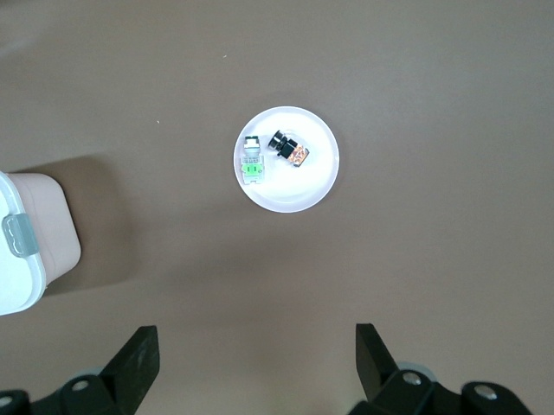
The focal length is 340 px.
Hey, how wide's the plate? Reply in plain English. About 184 mm across.
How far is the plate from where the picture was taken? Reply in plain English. The plate sits about 606 mm away.
